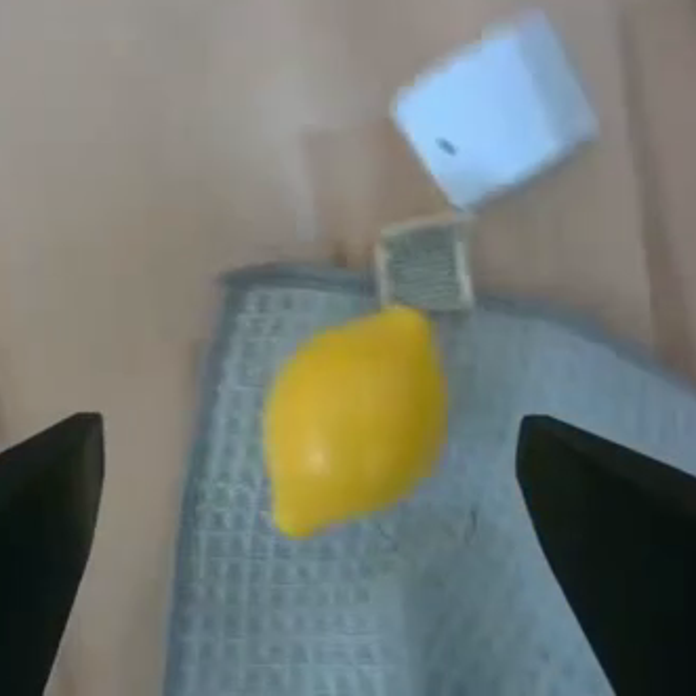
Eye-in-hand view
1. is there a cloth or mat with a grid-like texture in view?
Yes, a greyish one.
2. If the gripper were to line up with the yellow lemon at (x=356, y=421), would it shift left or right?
right
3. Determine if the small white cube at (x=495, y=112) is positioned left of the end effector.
no
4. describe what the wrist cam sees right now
A yellow lemon sits on a grey textured cloth or mat, between two dark gripper fingers at the left and right edges. A white block-like object with a small dark mark is above it on a light wood-look surface, and a small tag or loop sticks out at the cloth's edge. The image is a bit blurry.
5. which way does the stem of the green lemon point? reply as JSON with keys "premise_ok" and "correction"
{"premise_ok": false, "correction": "the lemon is yellow, not green"}
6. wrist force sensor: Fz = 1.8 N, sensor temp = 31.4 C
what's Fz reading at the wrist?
1.8 N
